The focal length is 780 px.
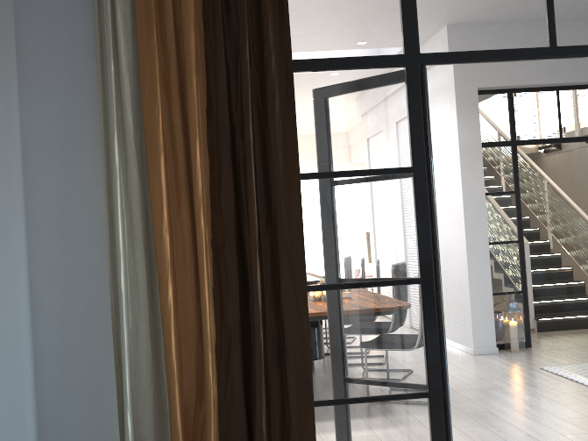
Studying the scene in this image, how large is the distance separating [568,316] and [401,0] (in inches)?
261

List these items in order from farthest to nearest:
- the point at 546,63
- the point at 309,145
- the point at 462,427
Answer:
the point at 546,63 → the point at 462,427 → the point at 309,145

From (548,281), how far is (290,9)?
7536 millimetres

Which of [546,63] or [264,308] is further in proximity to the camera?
[546,63]

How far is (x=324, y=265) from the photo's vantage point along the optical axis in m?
3.58

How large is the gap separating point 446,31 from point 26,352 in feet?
7.72

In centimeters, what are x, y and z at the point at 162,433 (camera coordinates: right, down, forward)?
(-55, 88, 320)

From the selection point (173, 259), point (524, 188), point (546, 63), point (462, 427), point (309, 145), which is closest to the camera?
point (173, 259)

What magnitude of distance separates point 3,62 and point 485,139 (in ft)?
20.1

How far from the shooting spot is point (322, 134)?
11.8 ft

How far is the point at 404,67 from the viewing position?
3.64 meters

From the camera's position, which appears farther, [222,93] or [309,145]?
[309,145]

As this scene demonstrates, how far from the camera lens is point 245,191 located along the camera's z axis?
10.6ft

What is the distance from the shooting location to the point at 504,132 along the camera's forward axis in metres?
8.27

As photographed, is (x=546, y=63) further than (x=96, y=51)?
Yes

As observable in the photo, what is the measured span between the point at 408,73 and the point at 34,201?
5.84 feet

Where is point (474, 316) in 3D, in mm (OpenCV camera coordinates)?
(1816, 963, 7982)

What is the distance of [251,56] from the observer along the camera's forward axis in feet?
10.6

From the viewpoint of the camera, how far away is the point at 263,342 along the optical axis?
315 cm

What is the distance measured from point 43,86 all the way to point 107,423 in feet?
4.74

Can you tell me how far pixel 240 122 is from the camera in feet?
10.7

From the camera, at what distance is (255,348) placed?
3.14 metres

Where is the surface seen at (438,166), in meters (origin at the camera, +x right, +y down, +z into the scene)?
(1.59, -0.60, 8.69)
